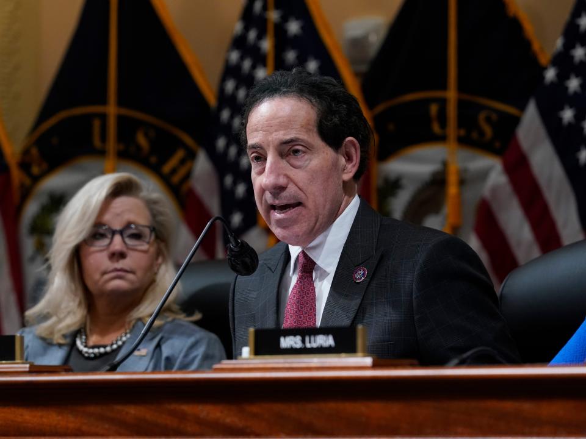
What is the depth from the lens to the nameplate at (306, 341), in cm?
321.3
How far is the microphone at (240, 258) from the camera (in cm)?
467.2
